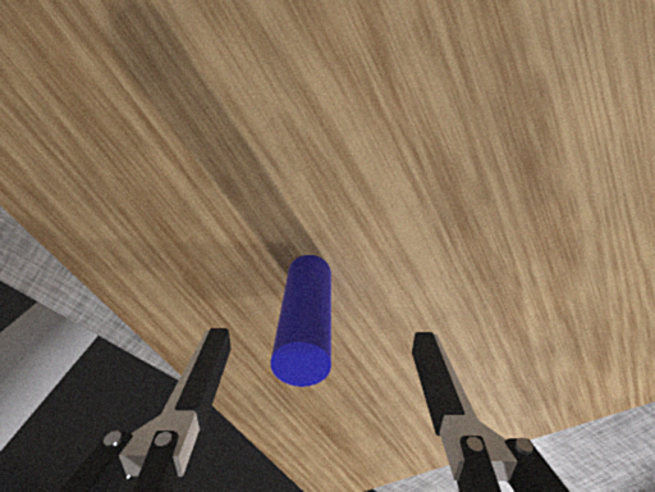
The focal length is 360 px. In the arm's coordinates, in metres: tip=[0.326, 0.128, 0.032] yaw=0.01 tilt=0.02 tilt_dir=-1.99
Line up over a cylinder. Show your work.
Cylinder: at (305, 324)
Going straight down, the gripper lands at: (324, 243)
Gap right in the picture ≈ -0.009 m
Gap up in the picture ≈ -0.009 m
Picture right, in the arm's axes = (cos(yaw), sin(yaw)) = (cos(0.01), sin(0.01)) = (1.000, 0.010)
Picture up, in the arm's axes = (-sin(yaw), cos(yaw)) = (-0.010, 1.000)
Move = gap right * picture right + gap up * picture up = -0.009 * (1.000, 0.010) + (-0.009) * (-0.010, 1.000) = (-0.009, -0.009) m
New position = tip + move = (0.326, 0.128) + (-0.009, -0.009) = (0.317, 0.119) m
Distance to move = sqrt((-0.009)^2 + (-0.009)^2) = 0.013 m
Lined up already (within 0.02 m)? 0.013 < 0.02, so yes
